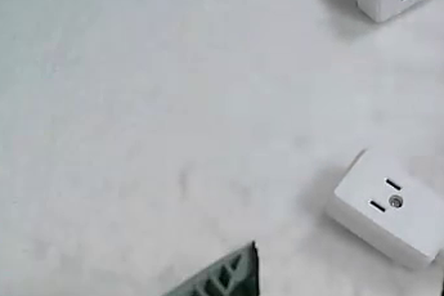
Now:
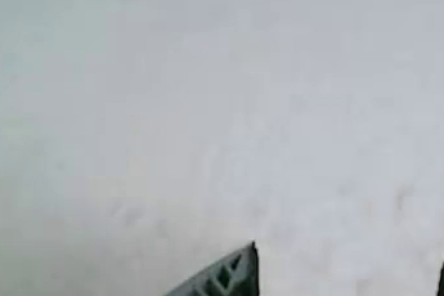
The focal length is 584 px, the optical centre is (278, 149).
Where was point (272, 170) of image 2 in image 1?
[53, 200]
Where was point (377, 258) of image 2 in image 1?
[178, 245]
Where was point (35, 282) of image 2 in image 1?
out of view
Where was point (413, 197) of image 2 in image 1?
[199, 174]
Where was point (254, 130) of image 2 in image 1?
[25, 167]
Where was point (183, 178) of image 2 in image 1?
out of view
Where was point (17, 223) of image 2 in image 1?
out of view
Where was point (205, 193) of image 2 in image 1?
out of view
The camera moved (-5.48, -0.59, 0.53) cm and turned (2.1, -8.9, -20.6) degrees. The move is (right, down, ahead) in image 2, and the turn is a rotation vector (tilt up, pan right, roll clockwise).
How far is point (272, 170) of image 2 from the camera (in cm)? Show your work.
Same point in image 1: (53, 200)
Lens distortion: small
Without the rotation = (53, 200) rotated by (-2.1, 8.9, 20.6) degrees = (143, 155)
Disparity in x = 143 - 272 = -129 px
Pixels from centre = 143 - 278 = -135 px
Depth = (focal length × move right - pixels from centre × move ahead) / disparity = (584 × (-5.48) - (-135) × 0.53) / (-129) = (-3200.32 - (-71.55)) / (-129) = -3128.77 / (-129) = 24.3 cm
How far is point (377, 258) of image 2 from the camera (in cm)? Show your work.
Same point in image 1: (178, 245)
Lens distortion: small
Without the rotation = (178, 245) rotated by (-2.1, 8.9, 20.6) degrees = (237, 240)
Disparity in x = 237 - 377 = -140 px
Pixels from centre = 237 - 278 = -41 px
Depth = (focal length × move right - pixels from centre × move ahead) / disparity = (584 × (-5.48) - (-41) × 0.53) / (-140) = (-3200.32 - (-21.73)) / (-140) = -3178.59 / (-140) = 22.7 cm
